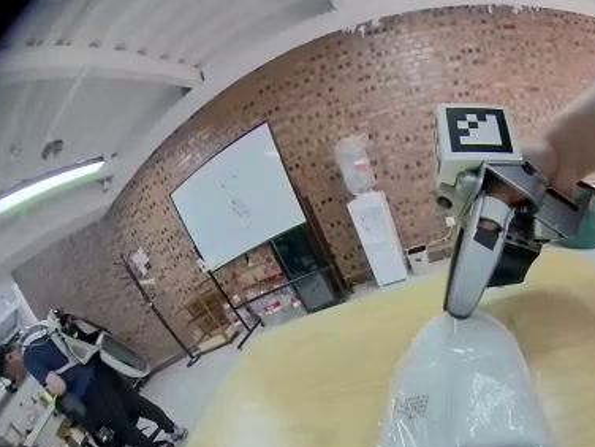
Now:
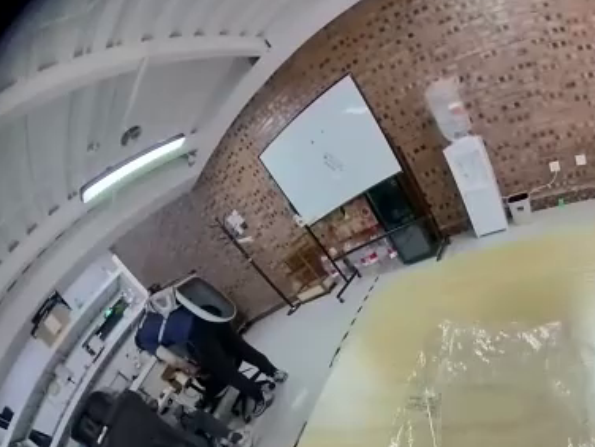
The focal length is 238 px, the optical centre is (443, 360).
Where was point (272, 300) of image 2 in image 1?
[172, 350]
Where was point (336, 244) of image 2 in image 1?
[239, 292]
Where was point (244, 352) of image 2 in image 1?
[142, 407]
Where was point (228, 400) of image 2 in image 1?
out of view
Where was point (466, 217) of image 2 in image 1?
[368, 268]
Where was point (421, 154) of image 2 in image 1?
[328, 206]
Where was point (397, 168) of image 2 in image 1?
[302, 219]
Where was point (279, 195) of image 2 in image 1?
[185, 237]
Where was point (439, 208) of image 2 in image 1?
[343, 258]
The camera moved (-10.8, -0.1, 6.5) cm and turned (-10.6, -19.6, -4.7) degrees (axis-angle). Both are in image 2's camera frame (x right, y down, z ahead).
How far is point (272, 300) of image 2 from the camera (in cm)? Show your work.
Same point in image 1: (172, 350)
Lens distortion: too large to triangulate
Depth by eye ~ 344.1 cm
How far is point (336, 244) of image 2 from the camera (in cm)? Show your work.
Same point in image 1: (239, 292)
Lens distortion: too large to triangulate
Depth by eye ~ 224.8 cm
